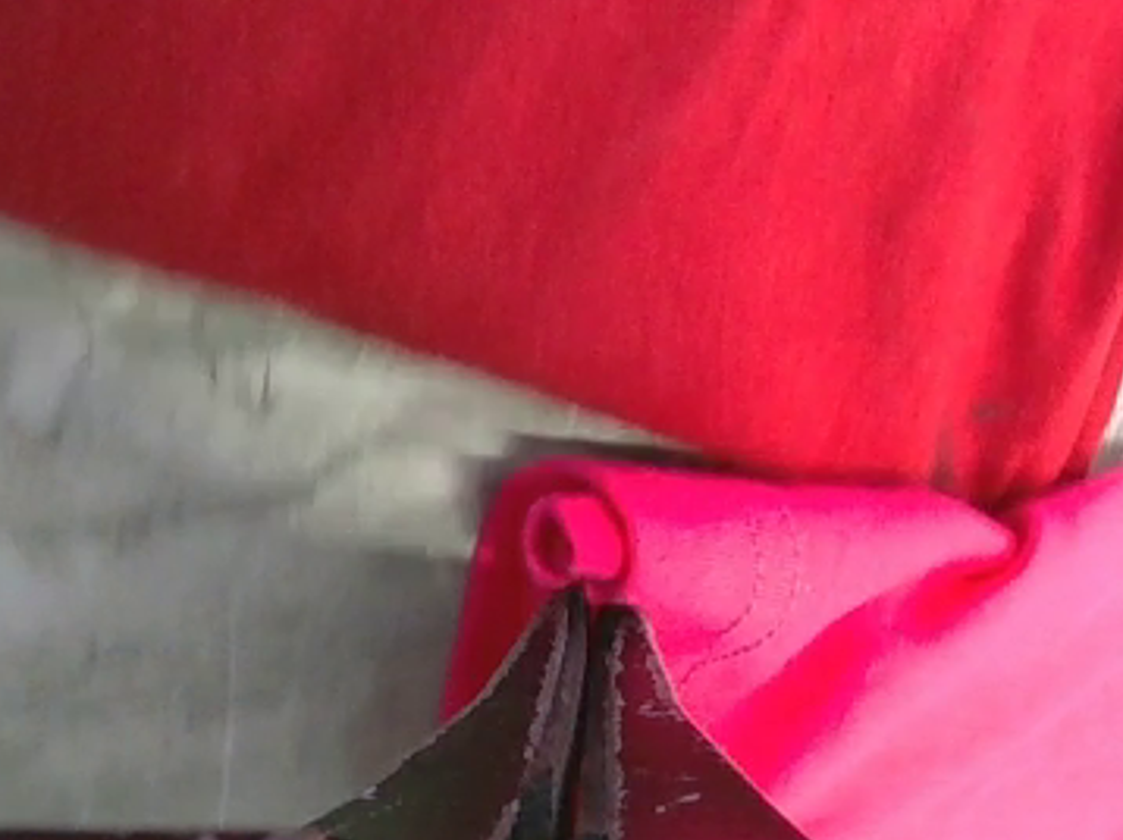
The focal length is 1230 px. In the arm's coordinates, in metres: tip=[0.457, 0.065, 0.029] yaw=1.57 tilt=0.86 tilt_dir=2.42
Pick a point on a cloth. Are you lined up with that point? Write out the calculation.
Cloth: pixel (738, 89)
Where the gripper would land, going straight down: (537, 598)
Gap right in the picture ≈ 0.008 m
Gap up in the picture ≈ 0.063 m
Picture right, in the arm's axes = (cos(yaw), sin(yaw)) = (cos(1.57), sin(1.57)) = (0.001, 1.000)
Picture up, in the arm's axes = (-sin(yaw), cos(yaw)) = (-1.000, 0.001)
Move = gap right × picture right + gap up × picture up = 0.008 × (0.001, 1.000) + 0.063 × (-1.000, 0.001) = (-0.063, 0.008) m
New position = tip + move = (0.457, 0.065) + (-0.063, 0.008) = (0.394, 0.073) m
Length of the move = √((-0.063)² + 0.008²) = 0.064 m
Lined up (within 0.02 m)? 0.064 ≥ 0.02, so no
